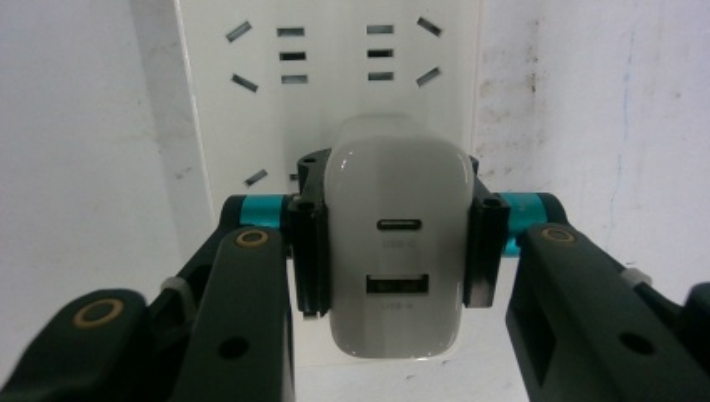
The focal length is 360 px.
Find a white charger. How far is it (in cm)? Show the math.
Location: (397, 186)
Edge pixels: (330, 237), (466, 237)
Apparent size = 466 - 330 = 136 px
Physical size ~ 3.3 cm
Depth = focal length * physical size / apparent size = 360 * 3.3 / 136 = 8.7 cm
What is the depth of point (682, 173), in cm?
15.1
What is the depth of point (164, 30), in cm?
12.3
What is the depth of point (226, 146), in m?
0.107
